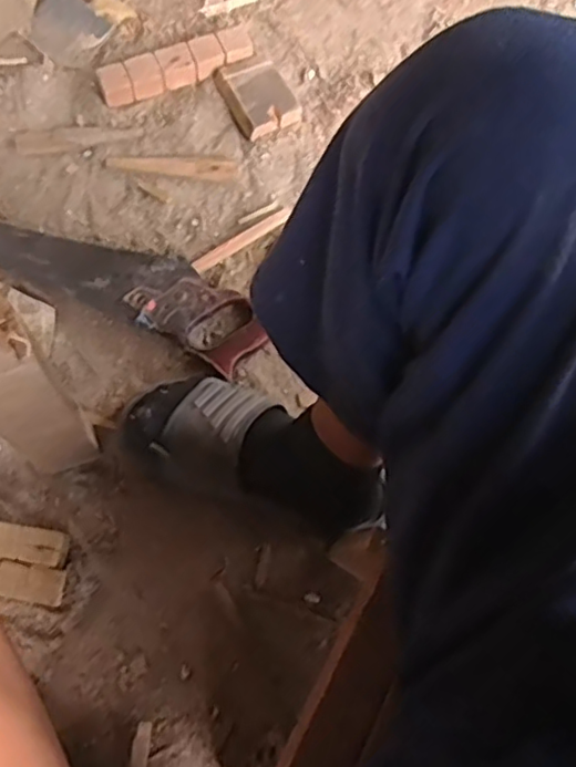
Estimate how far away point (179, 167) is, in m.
0.801
